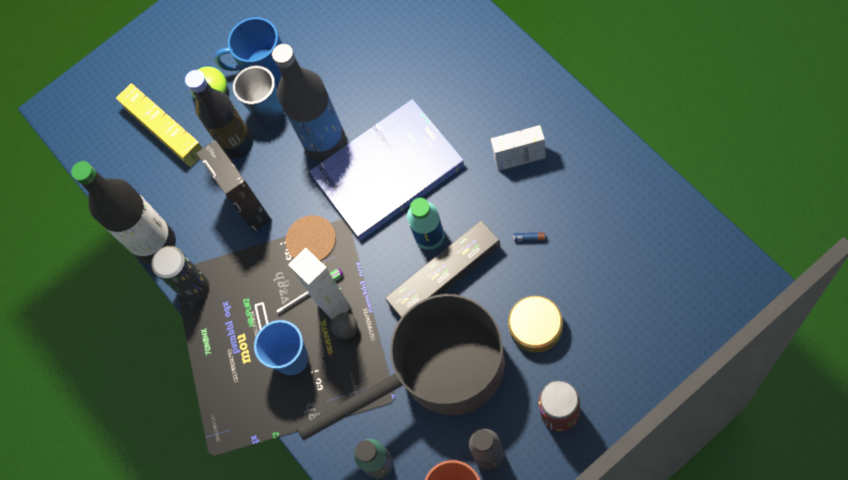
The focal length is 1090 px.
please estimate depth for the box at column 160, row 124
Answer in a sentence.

The range from the camera to the box at column 160, row 124 is 191 cm.

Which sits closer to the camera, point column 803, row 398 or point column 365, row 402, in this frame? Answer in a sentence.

The nearer to the camera, of point column 803, row 398 and point column 365, row 402, is point column 365, row 402.

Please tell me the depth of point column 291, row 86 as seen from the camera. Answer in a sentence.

Along the camera's viewing axis, point column 291, row 86 is 168 cm out.

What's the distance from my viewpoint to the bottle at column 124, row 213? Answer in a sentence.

From where the picture was taken, the bottle at column 124, row 213 is about 168 cm away.

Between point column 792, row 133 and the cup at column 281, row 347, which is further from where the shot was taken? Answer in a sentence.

Of the cup at column 281, row 347 and point column 792, row 133, the more remote from the camera is point column 792, row 133.

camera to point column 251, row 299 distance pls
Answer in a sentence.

The range from the camera to point column 251, row 299 is 181 cm.

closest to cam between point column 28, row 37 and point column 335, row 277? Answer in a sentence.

Between point column 28, row 37 and point column 335, row 277, the one that comes first in depth is point column 335, row 277.

